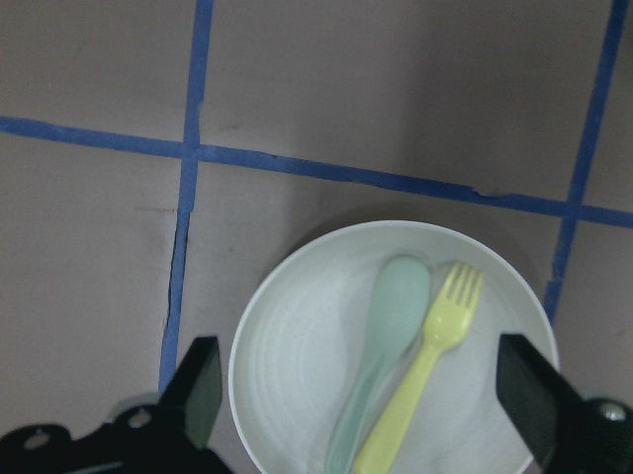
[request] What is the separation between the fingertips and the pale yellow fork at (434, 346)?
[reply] 13.3 cm
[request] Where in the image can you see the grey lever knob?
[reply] not in the image
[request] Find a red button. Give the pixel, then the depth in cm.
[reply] red button not visible
